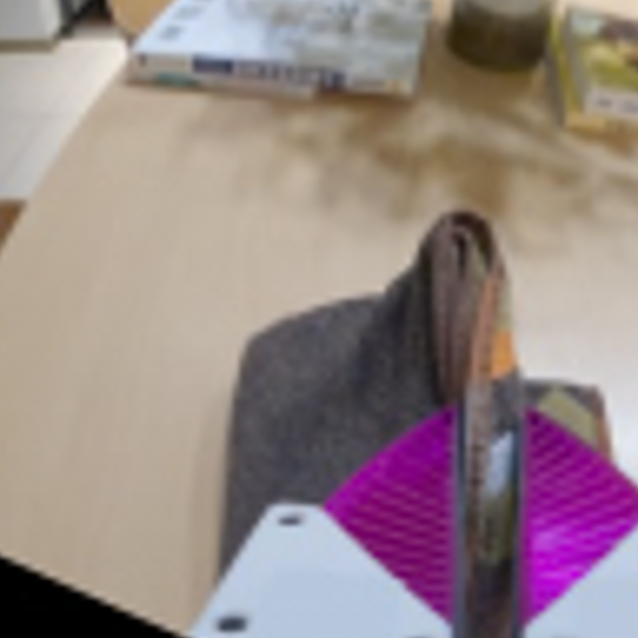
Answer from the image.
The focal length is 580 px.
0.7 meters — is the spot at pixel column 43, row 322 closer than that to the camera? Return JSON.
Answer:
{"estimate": true}
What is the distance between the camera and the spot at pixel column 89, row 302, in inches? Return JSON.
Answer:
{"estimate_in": 13.9}
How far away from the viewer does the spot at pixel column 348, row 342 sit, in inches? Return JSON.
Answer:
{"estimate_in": 11.1}
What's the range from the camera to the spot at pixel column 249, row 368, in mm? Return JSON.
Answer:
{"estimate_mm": 294}
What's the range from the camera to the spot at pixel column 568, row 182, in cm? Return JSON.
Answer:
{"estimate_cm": 38.5}
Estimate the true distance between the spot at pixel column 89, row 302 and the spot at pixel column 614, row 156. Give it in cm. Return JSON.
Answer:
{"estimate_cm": 39.9}
